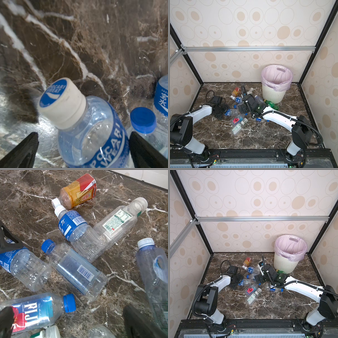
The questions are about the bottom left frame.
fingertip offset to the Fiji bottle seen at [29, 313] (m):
0.068 left / 0.105 down / 0.071 forward
